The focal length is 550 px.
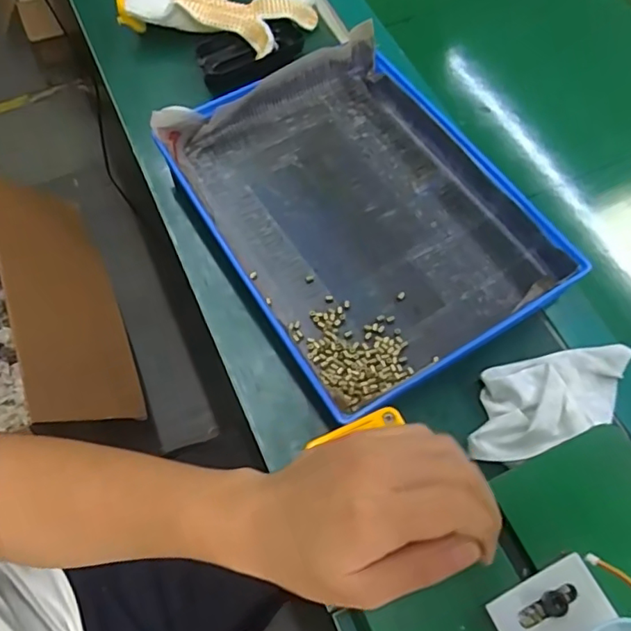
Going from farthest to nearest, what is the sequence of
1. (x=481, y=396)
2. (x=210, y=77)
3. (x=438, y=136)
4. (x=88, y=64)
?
(x=88, y=64)
(x=210, y=77)
(x=438, y=136)
(x=481, y=396)

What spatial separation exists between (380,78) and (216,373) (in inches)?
33.82

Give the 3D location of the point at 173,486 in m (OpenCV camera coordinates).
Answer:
(-0.088, 0.106, 0.338)

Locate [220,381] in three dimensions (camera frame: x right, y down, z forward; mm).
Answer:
(-217, 152, 1253)

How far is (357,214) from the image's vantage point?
0.489 metres

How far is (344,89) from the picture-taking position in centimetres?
56.6

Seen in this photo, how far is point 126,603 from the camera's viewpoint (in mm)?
445

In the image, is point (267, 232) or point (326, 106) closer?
point (267, 232)

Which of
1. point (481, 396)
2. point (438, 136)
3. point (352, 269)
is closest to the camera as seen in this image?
point (481, 396)

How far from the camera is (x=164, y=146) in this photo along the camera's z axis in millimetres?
481

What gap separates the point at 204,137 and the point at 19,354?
955mm

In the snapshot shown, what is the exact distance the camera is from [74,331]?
4.147 feet

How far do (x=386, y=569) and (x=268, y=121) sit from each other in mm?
430

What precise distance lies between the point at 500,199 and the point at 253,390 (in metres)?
0.273

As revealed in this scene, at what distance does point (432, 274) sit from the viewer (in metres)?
0.463

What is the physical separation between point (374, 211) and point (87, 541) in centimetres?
34.2

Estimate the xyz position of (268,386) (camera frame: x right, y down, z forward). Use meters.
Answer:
(-0.037, 0.055, 0.426)

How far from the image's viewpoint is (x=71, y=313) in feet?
4.110

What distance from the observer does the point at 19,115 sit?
62.25 inches

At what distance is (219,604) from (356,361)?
0.323 meters

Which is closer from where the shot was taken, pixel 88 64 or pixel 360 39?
pixel 360 39

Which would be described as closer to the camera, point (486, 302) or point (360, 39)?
point (486, 302)

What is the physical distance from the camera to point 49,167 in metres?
1.529
